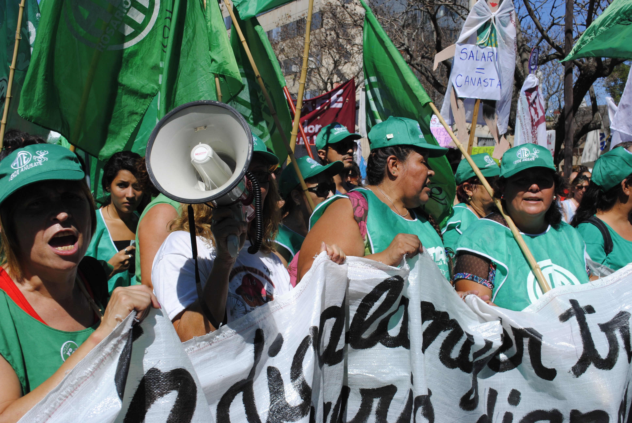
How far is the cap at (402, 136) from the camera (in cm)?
237.0
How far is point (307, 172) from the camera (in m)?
2.79
